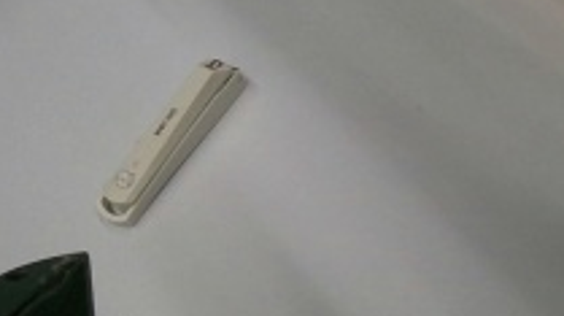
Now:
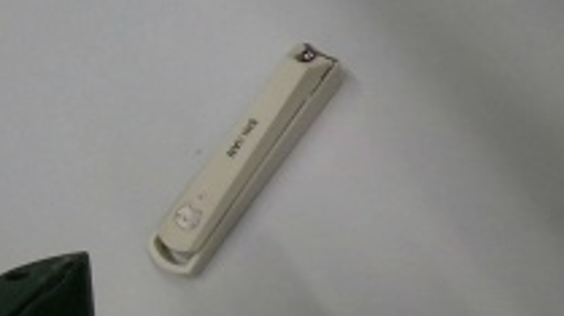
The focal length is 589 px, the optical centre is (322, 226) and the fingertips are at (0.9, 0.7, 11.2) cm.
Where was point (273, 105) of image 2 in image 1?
[188, 98]
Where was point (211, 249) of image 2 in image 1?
[145, 204]
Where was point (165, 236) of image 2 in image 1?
[109, 194]
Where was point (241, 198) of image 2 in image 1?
[167, 165]
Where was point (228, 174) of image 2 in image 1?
[155, 146]
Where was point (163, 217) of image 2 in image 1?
[107, 181]
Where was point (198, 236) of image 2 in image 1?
[132, 192]
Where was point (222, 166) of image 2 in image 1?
[150, 141]
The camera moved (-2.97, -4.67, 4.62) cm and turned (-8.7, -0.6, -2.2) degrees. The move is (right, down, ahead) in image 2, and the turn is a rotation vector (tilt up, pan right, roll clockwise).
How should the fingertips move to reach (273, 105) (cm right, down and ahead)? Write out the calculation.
Same point in image 1: (188, 98)
Lens distortion: small
Corrected for the turn = (188, 98) rotated by (8.7, 0.6, 2.2) degrees = (195, -4)
Shift in y = -4 - 105 = -109 px
Pixels from centre = -4 - 226 = -230 px
Depth = (focal length · move down - pixels from centre · move ahead) / shift = (589 · (-4.67) - (-230) · 4.62) / (-109) = (-2750.63 - (-1062.6)) / (-109) = -1688.03 / (-109) = 15.5 cm
Right of the camera = (x - centre x) · depth / focal length = (273 - 322) · 15.5 / 589 = -1.3 cm
Down from the camera = (y - centre y) · depth / focal length = (105 - 226) · 15.5 / 589 = -3.2 cm
Offset = (right, down, depth) - fingertips = (-1.3, -3.2, 15.5) - (0.9, 0.7, 11.2) = (-2.2, -3.9, 4.3) cm
Between the fingers? no
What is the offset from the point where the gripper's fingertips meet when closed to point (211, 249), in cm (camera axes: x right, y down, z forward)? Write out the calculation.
Same point in image 1: (145, 204)
Lens distortion: small
Corrected for the turn = (145, 204) rotated by (8.7, 0.6, 2.2) degrees = (151, 107)
Shift in y = 107 - 249 = -142 px
Pixels from centre = 107 - 226 = -119 px
Depth = (focal length · move down - pixels from centre · move ahead) / shift = (589 · (-4.67) - (-119) · 4.62) / (-142) = (-2750.63 - (-549.78)) / (-142) = -2200.85 / (-142) = 15.5 cm
Right of the camera = (x - centre x) · depth / focal length = (211 - 322) · 15.5 / 589 = -2.9 cm
Down from the camera = (y - centre y) · depth / focal length = (249 - 226) · 15.5 / 589 = 0.6 cm
Offset = (right, down, depth) - fingertips = (-2.9, 0.6, 15.5) - (0.9, 0.7, 11.2) = (-3.8, -0.1, 4.3) cm
Between the fingers? no
